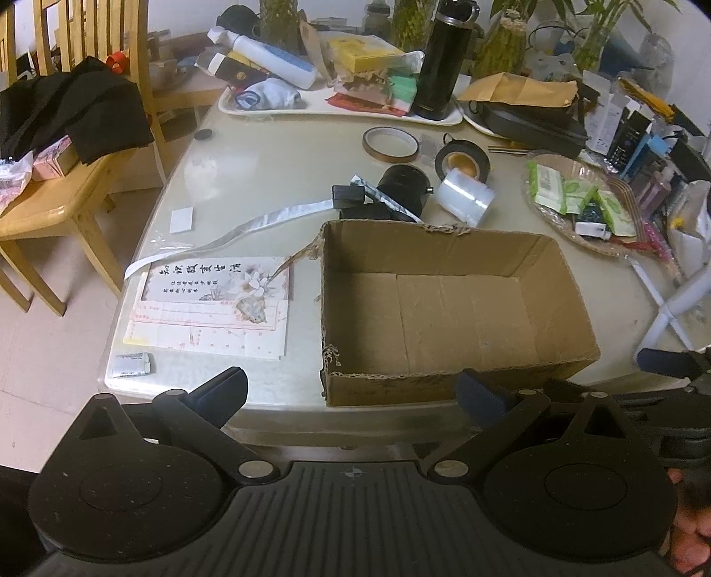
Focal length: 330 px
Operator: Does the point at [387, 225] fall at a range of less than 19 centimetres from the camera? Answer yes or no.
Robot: No
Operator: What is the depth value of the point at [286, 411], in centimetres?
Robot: 25.8 centimetres
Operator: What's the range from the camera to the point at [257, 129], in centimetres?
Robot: 45.4 centimetres
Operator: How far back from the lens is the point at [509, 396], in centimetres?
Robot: 9.6 centimetres
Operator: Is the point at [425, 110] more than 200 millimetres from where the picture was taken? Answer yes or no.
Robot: Yes
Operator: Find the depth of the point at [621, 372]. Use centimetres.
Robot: 30.4 centimetres
